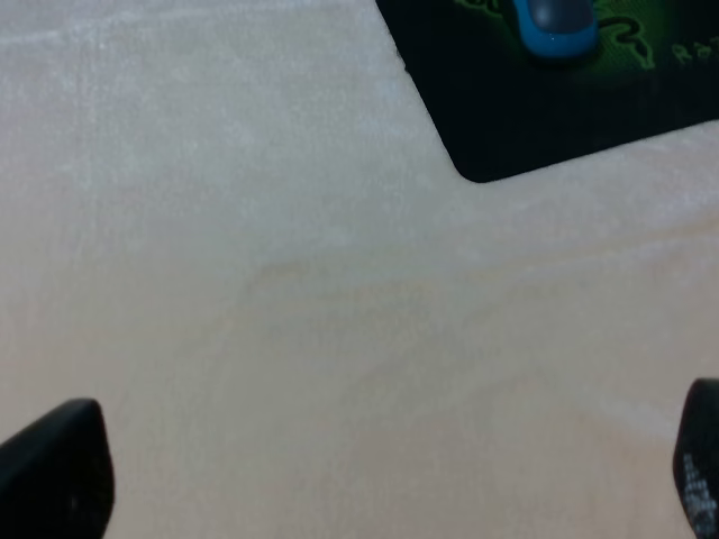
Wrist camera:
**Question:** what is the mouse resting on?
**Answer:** It's on a black mat with a green design.

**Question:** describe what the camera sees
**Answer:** A pale, cream-coloured surface with a blue and dark mouse on a black and green mat at the top right, and dark gripper tips at the bottom corners.

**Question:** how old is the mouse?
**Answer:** can't tell from a photo

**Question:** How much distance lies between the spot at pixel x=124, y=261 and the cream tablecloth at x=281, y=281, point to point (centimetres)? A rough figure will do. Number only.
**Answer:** 10

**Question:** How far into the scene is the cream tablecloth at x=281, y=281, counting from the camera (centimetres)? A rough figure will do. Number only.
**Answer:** 41

